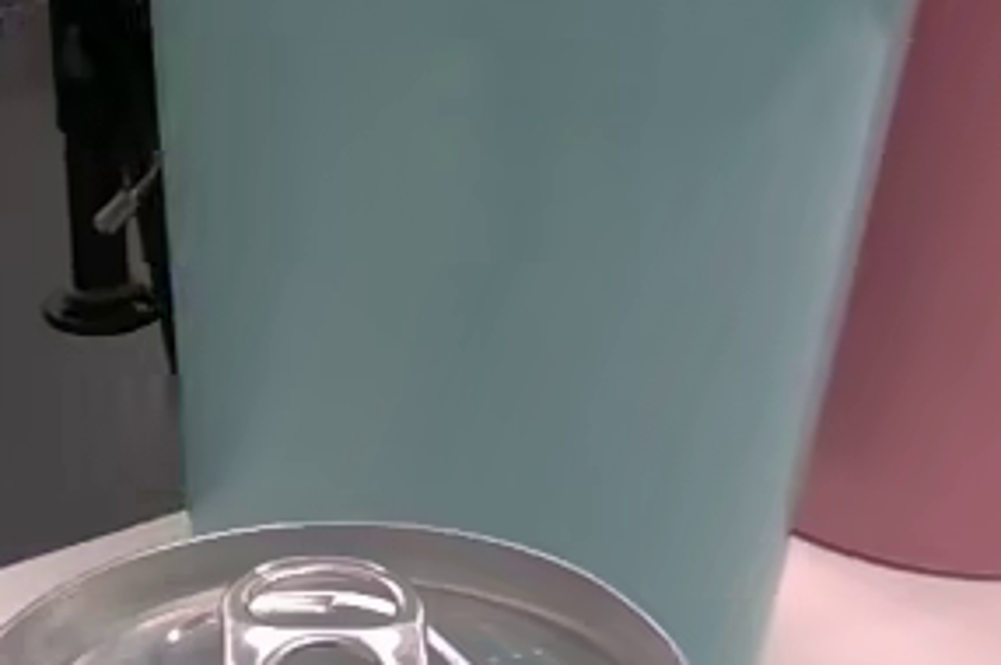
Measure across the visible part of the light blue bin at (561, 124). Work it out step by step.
True size: about 13.9 cm
Edges: (158, 70), (856, 237)
Size in pixels = sqrt((856 - 158)^2 + (237 - 70)^2) = 718 px
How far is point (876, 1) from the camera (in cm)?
23.4
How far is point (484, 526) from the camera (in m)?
0.27
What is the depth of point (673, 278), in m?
0.24
